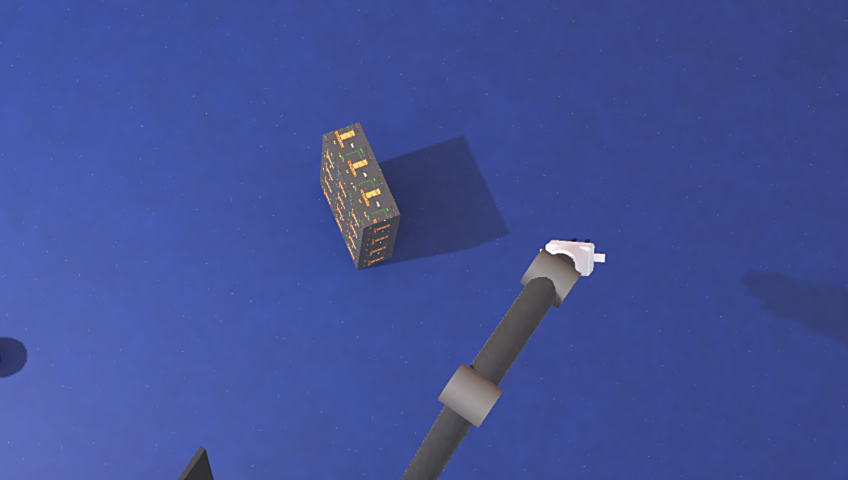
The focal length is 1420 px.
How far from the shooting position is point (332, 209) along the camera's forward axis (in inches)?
92.74

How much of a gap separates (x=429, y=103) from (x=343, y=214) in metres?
0.30

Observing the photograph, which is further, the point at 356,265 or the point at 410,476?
the point at 356,265

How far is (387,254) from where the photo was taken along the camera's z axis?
2.33 meters

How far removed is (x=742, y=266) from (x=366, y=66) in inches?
28.71

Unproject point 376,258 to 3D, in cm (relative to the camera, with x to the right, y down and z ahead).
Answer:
(-7.8, 3.0, 232.1)

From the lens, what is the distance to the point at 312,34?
2.48m

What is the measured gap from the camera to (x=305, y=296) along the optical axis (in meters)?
2.31

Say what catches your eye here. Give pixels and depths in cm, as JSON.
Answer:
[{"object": "box", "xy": [358, 195], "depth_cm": 216.4}]

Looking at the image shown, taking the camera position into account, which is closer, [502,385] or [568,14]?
[502,385]

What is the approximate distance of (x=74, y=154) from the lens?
7.743 feet

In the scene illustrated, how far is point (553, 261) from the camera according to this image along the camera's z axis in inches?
72.72

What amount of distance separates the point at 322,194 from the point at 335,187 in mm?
127

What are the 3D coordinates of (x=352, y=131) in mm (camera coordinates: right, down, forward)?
(-111, -168, 2198)

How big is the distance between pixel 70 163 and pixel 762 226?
1.17 metres

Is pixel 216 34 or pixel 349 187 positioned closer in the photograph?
pixel 349 187

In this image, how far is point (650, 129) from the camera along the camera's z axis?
8.115 feet

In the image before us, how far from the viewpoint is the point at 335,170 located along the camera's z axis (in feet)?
7.22
